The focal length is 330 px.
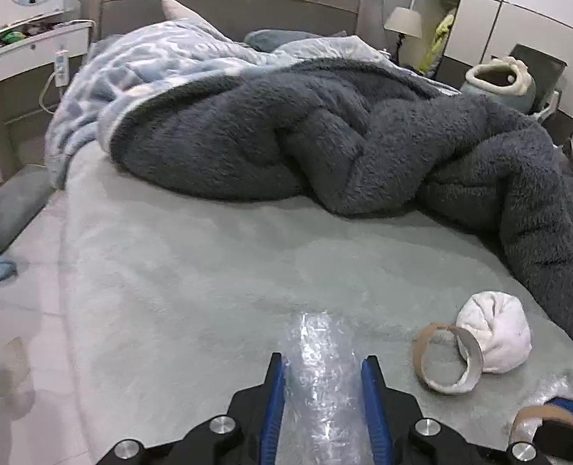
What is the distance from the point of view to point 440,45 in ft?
6.62

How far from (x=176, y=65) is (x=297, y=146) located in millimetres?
373

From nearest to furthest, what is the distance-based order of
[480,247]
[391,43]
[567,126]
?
[480,247]
[567,126]
[391,43]

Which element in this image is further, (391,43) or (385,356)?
(391,43)

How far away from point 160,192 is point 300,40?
1387 millimetres

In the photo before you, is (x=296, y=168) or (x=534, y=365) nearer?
(x=534, y=365)

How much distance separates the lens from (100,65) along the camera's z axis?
0.69m

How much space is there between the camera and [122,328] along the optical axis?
0.22 m

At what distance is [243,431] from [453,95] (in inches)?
15.78

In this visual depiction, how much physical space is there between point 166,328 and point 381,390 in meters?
0.17

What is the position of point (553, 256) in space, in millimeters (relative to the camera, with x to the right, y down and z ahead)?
(280, 15, 262)

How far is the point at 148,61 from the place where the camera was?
0.53 meters

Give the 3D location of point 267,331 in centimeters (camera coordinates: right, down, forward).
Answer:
(-1.4, 6.8, 22.0)

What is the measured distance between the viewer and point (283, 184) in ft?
1.16

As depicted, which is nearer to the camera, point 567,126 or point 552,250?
point 552,250

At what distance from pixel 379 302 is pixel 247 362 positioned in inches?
4.63

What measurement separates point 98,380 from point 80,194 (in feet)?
0.92

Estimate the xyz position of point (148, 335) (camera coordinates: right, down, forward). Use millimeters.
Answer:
(-101, 70, 212)

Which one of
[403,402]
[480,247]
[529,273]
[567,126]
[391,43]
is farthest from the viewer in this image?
[391,43]

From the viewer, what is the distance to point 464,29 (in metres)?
1.76

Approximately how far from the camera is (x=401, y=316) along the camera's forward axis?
0.791ft

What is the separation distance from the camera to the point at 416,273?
286 mm

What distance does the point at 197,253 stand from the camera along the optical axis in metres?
0.28
